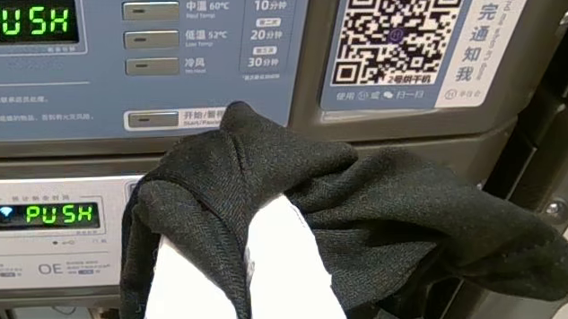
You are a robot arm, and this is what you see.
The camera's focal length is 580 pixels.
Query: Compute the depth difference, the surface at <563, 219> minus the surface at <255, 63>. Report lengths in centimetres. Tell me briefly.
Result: Roughly 14.1 centimetres.
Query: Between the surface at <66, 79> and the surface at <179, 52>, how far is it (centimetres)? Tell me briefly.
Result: Roughly 6.0 centimetres.
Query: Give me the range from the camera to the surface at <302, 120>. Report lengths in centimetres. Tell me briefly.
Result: Its depth is about 35.0 centimetres.
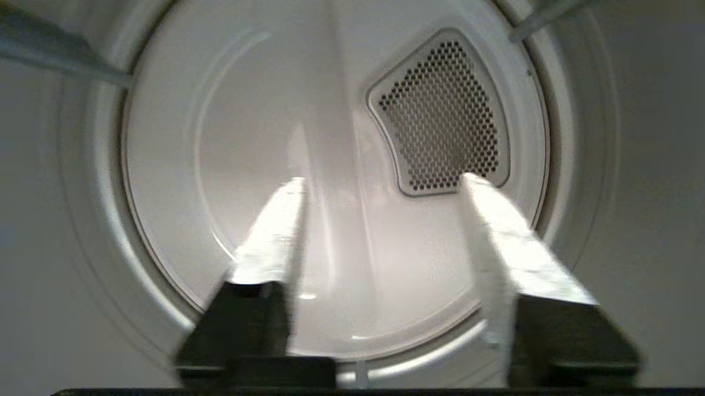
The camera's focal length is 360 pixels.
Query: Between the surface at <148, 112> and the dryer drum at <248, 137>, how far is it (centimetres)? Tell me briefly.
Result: Roughly 13.5 centimetres.
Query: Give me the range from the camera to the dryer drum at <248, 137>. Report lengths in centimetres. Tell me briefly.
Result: Its depth is about 53.4 centimetres.
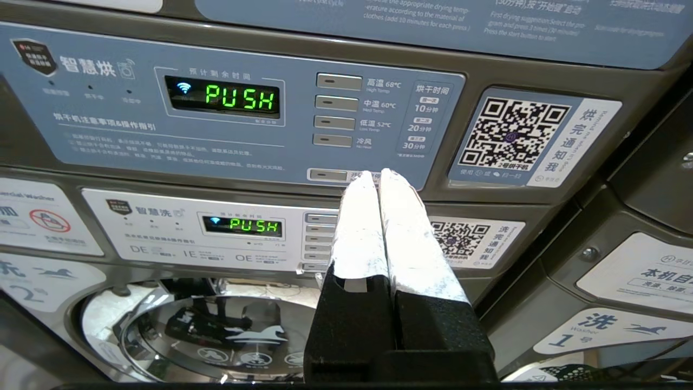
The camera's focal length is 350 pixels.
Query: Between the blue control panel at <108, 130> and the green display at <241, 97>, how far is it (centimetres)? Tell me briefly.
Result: Roughly 9.8 centimetres.
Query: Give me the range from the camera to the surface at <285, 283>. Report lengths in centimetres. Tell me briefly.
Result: Its depth is about 39.8 centimetres.
